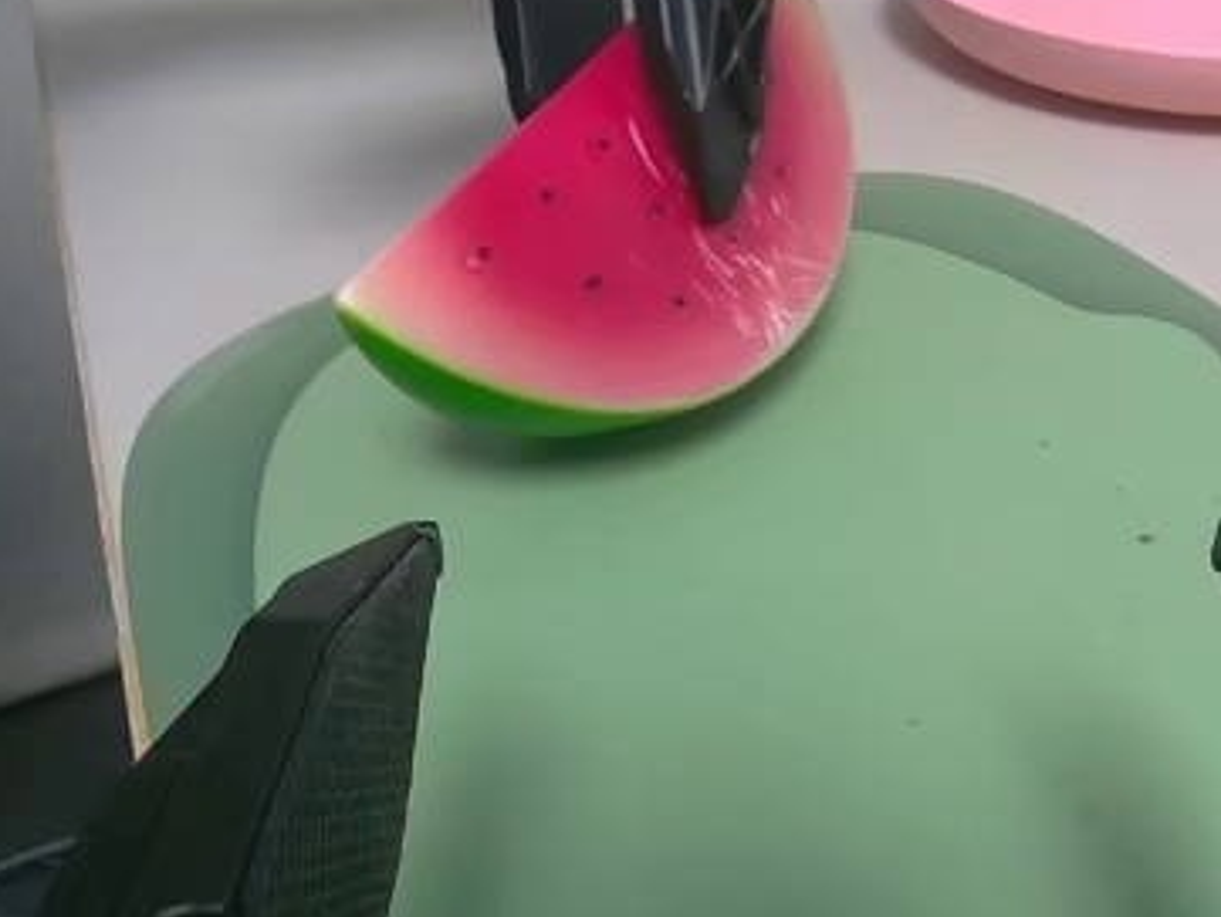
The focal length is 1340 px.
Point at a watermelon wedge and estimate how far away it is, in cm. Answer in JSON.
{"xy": [569, 296], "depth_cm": 23.6}
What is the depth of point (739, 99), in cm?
24.8
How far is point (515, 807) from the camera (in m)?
0.20
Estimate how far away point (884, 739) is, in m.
0.20
